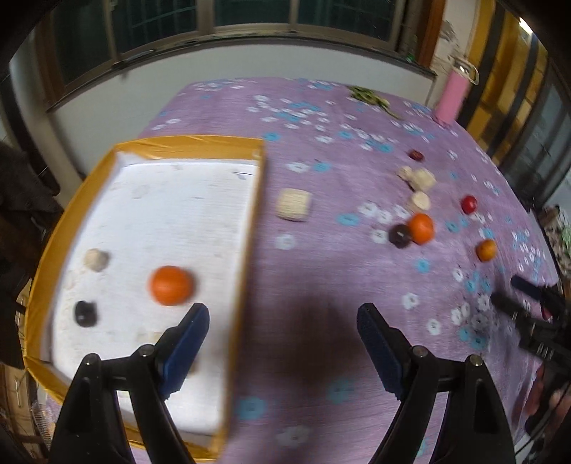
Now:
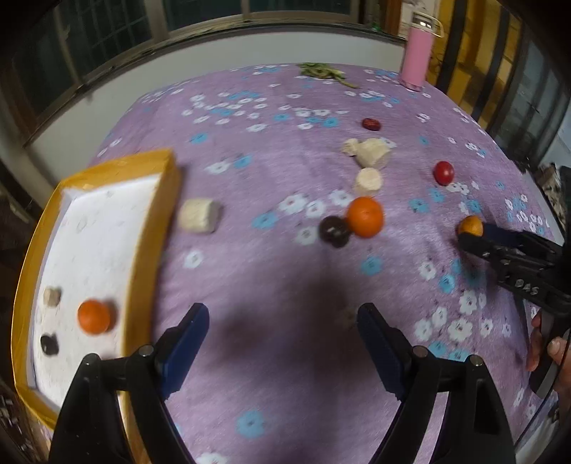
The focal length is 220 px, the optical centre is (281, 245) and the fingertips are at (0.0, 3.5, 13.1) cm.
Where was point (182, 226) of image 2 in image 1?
[277, 211]
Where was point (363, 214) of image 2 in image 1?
[421, 226]
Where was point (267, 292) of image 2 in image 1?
[354, 276]
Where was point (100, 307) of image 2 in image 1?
[180, 275]
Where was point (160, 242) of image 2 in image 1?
[253, 222]
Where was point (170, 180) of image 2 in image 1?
[262, 168]
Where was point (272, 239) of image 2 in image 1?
[356, 235]
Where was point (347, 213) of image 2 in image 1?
[409, 223]
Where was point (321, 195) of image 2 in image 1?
[387, 207]
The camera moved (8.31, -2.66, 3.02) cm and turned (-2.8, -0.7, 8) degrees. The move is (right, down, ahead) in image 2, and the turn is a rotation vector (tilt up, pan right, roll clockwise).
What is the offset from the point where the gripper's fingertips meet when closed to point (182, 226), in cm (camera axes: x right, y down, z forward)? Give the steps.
Same point in image 1: (277, 211)
Lens distortion: too large to triangulate
Estimated depth ≈ 17.9 cm
Right of the camera ≈ -8.7 cm
Down from the camera ≈ -1.7 cm
Offset = (right, down, depth) − fingertips = (-8.7, -1.7, 17.9) − (0.0, 3.5, 13.1) = (-8.7, -5.2, 4.8) cm
Would the fingertips close on that exact spot? no
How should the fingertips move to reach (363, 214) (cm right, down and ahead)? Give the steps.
Same point in image 1: (421, 226)
Lens distortion: too large to triangulate
Estimated depth ≈ 16.5 cm
Right of the camera ≈ 6.4 cm
Down from the camera ≈ -2.4 cm
Offset = (right, down, depth) − fingertips = (6.4, -2.4, 16.5) − (0.0, 3.5, 13.1) = (6.4, -5.9, 3.4) cm
Would the fingertips close on that exact spot? no
